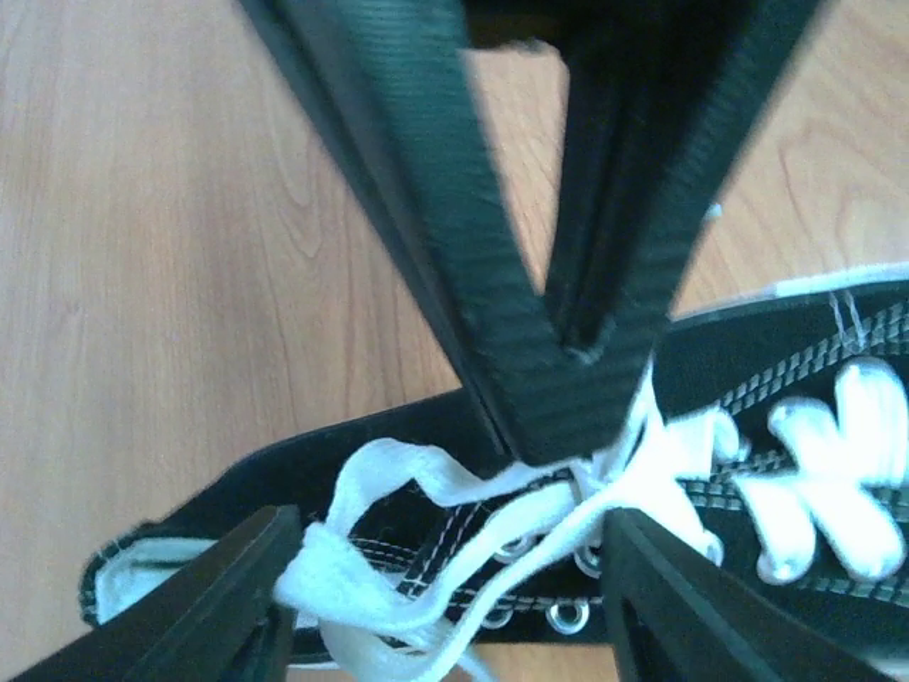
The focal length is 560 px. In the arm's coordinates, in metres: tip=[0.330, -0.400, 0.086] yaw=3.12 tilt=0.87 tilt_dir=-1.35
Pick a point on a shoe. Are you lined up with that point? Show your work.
Shoe: at (764, 439)
Where the gripper would land if it went straight down: (463, 546)
Error right in the image ≈ 0.061 m
Error up in the image ≈ 0.022 m
Image right, in the arm's axes = (cos(yaw), sin(yaw)) = (cos(3.12), sin(3.12)) = (-1.000, 0.022)
Image up, in the arm's axes = (-sin(yaw), cos(yaw)) = (-0.022, -1.000)
Move = error right × image right + error up × image up = 0.061 × (-1.000, 0.022) + 0.022 × (-0.022, -1.000) = (-0.061, -0.021) m
New position = tip + move = (0.330, -0.400) + (-0.061, -0.021) = (0.269, -0.421) m
Distance to move = √((-0.061)² + (-0.021)²) = 0.065 m
Lined up (within 0.02 m)? 0.065 ≥ 0.02, so no
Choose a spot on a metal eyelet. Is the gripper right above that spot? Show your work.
Metal eyelet: at (565, 618)
Where the gripper would land if it went straight down: (463, 546)
Error right in the image ≈ 0.015 m
Error up in the image ≈ -0.013 m
Image right, in the arm's axes = (cos(yaw), sin(yaw)) = (cos(3.12), sin(3.12)) = (-1.000, 0.022)
Image up, in the arm's axes = (-sin(yaw), cos(yaw)) = (-0.022, -1.000)
Move = error right × image right + error up × image up = 0.015 × (-1.000, 0.022) + (-0.013) × (-0.022, -1.000) = (-0.015, 0.013) m
New position = tip + move = (0.330, -0.400) + (-0.015, 0.013) = (0.315, -0.387) m
Distance to move = √((-0.015)² + 0.013²) = 0.01985 m
Lined up (within 0.02 m)? 0.01985 < 0.02, so yes
